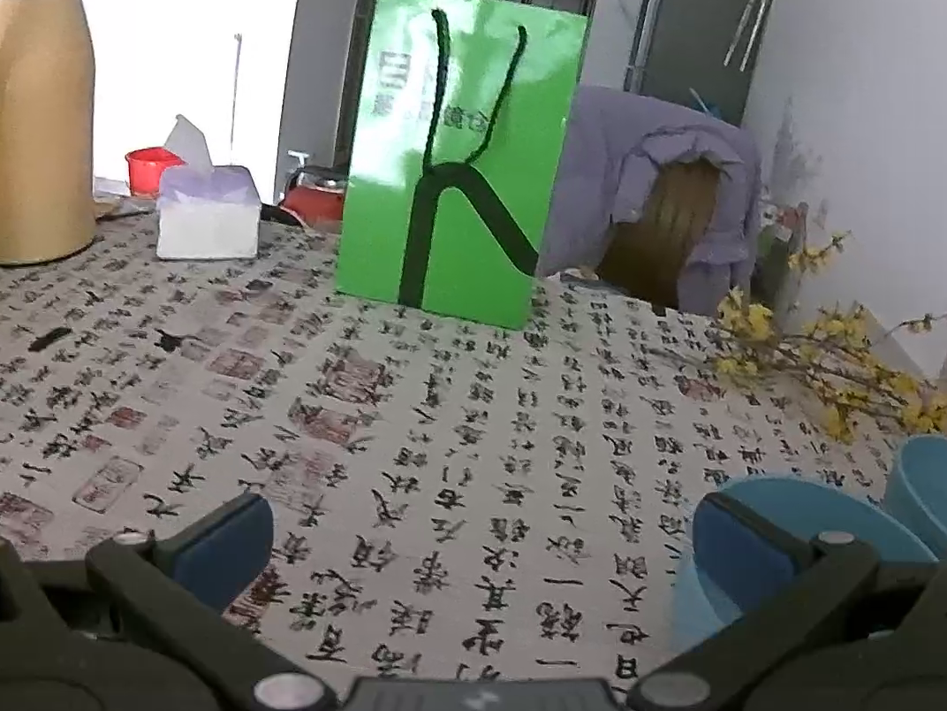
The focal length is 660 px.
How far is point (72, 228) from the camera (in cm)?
56.6
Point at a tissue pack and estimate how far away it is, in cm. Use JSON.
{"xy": [208, 211], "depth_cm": 59.9}
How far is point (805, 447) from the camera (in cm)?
50.7
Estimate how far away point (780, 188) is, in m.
2.293
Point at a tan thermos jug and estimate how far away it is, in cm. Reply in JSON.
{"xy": [27, 48], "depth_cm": 45.2}
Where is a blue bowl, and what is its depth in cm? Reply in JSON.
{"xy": [930, 479], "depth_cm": 39.5}
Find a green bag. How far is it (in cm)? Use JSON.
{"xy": [469, 84], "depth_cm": 52.6}
